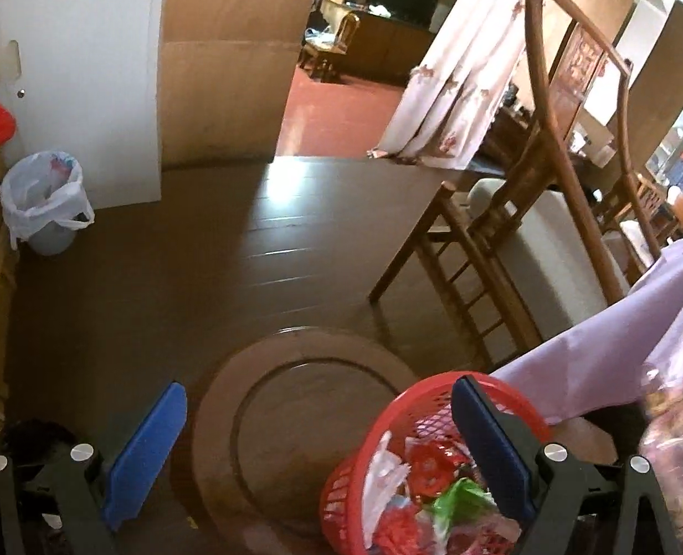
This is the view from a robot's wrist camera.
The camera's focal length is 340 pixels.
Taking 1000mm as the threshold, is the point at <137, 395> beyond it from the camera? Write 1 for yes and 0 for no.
0

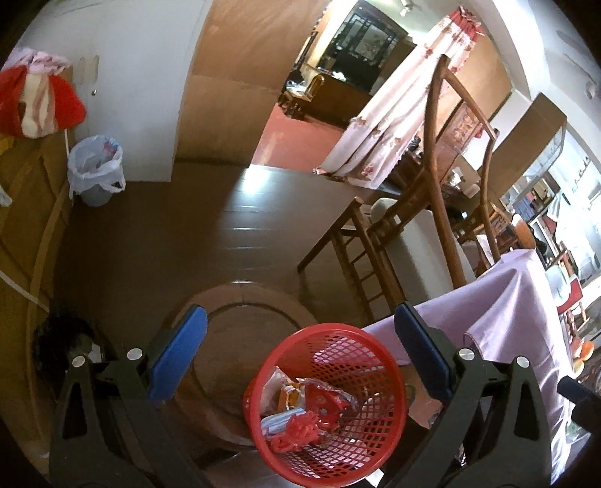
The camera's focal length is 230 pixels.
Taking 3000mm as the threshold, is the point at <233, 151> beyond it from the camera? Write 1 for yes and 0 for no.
0

